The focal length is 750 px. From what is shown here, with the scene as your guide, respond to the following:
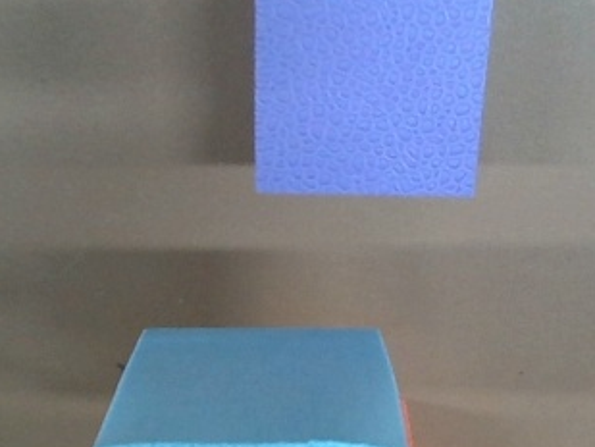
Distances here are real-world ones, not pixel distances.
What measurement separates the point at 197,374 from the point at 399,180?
0.074m

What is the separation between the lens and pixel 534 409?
0.941 ft

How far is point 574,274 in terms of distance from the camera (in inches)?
10.49

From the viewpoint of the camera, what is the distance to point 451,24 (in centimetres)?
18.2

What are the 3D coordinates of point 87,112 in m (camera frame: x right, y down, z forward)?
(-0.070, -0.037, 0.251)

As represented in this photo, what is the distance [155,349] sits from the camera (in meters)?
0.167

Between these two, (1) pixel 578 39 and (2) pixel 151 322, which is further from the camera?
(2) pixel 151 322

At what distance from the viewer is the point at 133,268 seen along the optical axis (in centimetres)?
27.1

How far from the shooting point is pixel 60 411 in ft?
0.965

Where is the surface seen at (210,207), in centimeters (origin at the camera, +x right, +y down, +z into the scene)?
(-3.0, -0.6, 26.2)

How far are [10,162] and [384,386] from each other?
0.167 m

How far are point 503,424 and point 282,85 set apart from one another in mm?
175

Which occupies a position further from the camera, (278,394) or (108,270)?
(108,270)

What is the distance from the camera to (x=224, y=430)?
5.32 inches

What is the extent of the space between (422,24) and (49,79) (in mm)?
131

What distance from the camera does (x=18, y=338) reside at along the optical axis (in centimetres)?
28.3

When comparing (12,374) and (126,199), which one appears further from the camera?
(12,374)

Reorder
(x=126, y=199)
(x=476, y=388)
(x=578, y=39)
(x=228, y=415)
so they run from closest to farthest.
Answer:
(x=228, y=415) → (x=578, y=39) → (x=126, y=199) → (x=476, y=388)

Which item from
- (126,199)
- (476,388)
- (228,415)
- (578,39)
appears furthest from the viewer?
(476,388)

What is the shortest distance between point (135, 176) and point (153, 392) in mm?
124

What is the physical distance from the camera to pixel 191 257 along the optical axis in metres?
0.269

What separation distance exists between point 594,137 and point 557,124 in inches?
0.53

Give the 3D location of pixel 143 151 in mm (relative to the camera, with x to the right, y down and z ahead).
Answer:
(-53, -25, 255)
